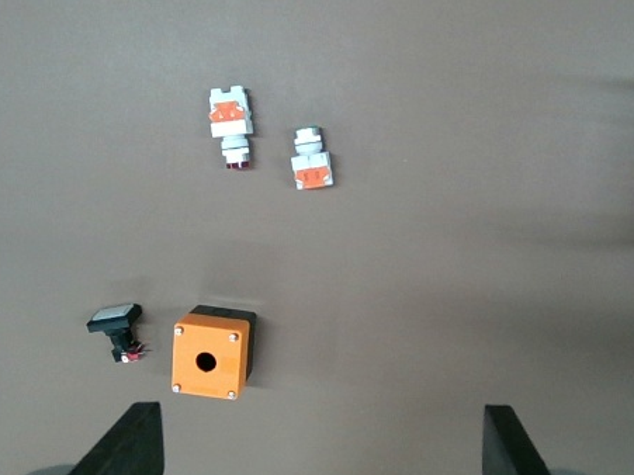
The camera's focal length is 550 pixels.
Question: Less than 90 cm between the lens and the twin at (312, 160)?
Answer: Yes.

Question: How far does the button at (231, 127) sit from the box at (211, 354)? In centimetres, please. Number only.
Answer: 23.6

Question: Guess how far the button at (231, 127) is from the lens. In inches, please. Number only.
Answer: 22.1

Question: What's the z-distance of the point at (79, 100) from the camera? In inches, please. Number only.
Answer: 23.9

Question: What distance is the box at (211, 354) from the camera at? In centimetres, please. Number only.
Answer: 57.8

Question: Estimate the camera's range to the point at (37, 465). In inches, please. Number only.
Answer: 27.6

